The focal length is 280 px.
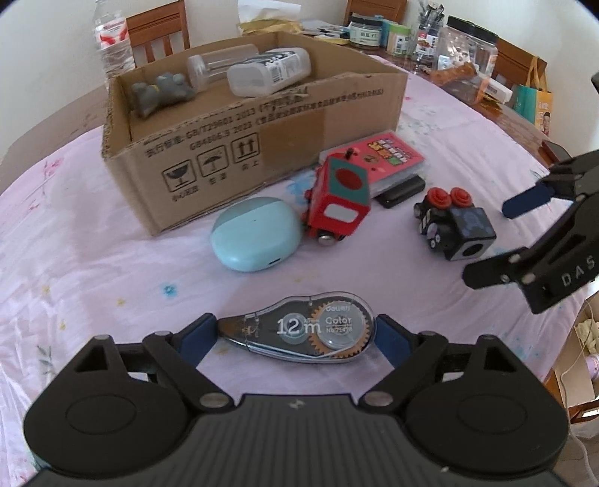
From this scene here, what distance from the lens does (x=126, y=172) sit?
13.6 centimetres

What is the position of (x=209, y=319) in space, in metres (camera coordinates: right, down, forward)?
(-0.045, 0.034, 0.134)

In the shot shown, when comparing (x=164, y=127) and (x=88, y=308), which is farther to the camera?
(x=164, y=127)

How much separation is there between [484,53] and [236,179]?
1.427 feet

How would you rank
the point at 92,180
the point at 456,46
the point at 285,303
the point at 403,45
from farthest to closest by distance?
the point at 403,45 > the point at 456,46 > the point at 92,180 > the point at 285,303

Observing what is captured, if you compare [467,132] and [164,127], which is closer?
[164,127]

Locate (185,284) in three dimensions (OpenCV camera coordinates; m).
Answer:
(-0.071, 0.021, 0.168)

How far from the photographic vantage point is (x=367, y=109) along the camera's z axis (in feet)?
0.677

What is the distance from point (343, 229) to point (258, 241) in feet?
0.165

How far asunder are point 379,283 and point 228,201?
123 mm

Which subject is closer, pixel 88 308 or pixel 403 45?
pixel 88 308

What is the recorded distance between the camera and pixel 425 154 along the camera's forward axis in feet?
0.827

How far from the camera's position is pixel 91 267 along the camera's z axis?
16.9cm

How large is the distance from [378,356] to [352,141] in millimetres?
177

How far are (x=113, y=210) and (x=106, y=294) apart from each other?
0.083m

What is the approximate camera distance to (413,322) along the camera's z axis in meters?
0.155

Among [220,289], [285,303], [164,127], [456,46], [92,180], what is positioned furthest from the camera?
[456,46]

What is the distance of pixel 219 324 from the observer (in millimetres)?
141

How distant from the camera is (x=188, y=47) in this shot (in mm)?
885

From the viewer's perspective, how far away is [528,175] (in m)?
0.250

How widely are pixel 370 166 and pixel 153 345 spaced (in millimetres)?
188

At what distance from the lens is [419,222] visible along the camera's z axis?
197mm

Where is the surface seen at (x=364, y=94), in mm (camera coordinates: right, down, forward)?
(54, -125, 193)
